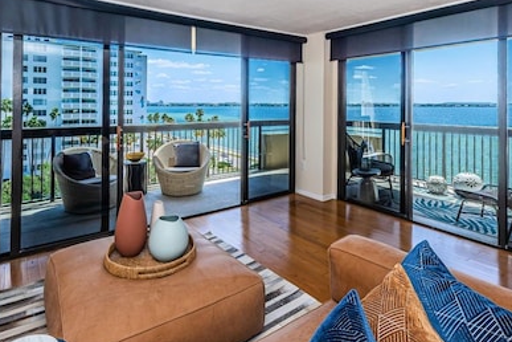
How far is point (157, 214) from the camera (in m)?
2.170
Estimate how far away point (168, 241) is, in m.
1.882
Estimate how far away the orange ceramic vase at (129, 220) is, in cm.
193.7
